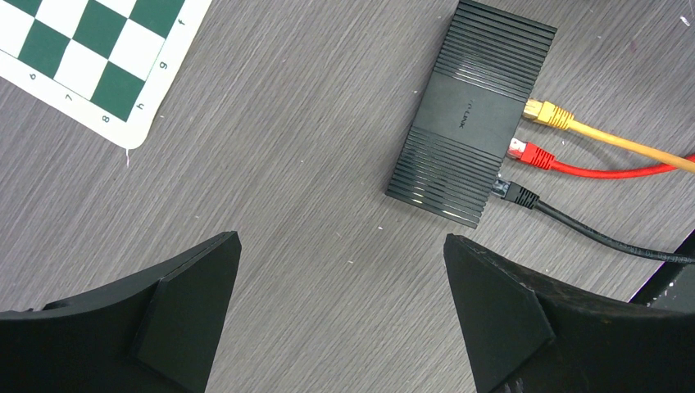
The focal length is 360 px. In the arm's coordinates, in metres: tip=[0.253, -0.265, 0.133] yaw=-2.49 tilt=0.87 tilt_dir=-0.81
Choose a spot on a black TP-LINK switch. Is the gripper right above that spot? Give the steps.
Black TP-LINK switch: pixel (496, 47)
Spot straight below the gripper: (361, 220)
Error right in the image: about 0.090 m
Error up in the image: about 0.116 m
Image right, in the arm's axes = (cos(yaw), sin(yaw)) = (cos(-2.49), sin(-2.49)) = (-0.795, -0.606)
Image up, in the arm's axes = (-sin(yaw), cos(yaw)) = (0.606, -0.795)
Move = error right * image right + error up * image up = 0.090 * (-0.795, -0.606) + 0.116 * (0.606, -0.795) = (-0.001, -0.147) m
New position = tip + move = (0.253, -0.265) + (-0.001, -0.147) = (0.252, -0.412) m
Distance to move = sqrt((-0.001)^2 + (-0.147)^2) = 0.147 m
Lined up (within 0.02 m)? 0.147 >= 0.02, so no
